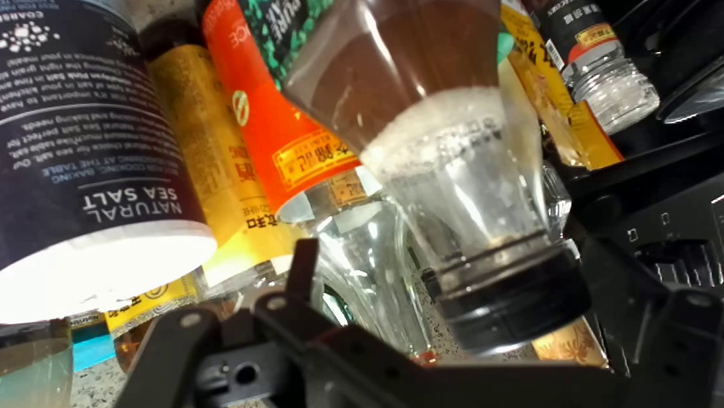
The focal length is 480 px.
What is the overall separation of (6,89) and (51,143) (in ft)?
0.09

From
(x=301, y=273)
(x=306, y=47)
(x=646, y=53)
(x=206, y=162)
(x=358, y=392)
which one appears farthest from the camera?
(x=646, y=53)

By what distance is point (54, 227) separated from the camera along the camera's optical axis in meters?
0.16

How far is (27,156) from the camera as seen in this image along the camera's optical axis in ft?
0.56

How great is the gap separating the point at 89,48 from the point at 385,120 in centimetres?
12.8

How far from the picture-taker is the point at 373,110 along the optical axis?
0.15 metres

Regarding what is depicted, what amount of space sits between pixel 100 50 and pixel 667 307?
21.3cm

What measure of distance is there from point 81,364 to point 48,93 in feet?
0.64

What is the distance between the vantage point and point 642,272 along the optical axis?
0.13 metres

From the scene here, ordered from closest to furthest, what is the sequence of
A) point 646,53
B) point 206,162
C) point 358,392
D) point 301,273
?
point 358,392
point 301,273
point 206,162
point 646,53

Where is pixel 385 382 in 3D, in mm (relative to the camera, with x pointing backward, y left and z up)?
(-82, -4, -31)

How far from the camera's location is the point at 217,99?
0.856 ft

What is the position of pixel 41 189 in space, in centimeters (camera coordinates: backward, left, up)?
(-16.8, 11.1, 0.5)

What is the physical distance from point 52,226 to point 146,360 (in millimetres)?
98

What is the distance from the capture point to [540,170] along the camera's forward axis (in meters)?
0.26

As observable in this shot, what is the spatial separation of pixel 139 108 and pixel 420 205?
127 millimetres

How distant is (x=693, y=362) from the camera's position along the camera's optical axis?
0.287 ft

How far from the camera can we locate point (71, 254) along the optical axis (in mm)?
165

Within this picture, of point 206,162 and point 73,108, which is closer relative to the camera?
point 73,108

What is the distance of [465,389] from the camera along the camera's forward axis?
3.43 inches

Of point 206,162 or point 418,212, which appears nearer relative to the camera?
point 418,212

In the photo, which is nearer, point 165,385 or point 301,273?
point 165,385

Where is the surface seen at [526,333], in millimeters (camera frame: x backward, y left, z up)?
(-119, -41, -32)
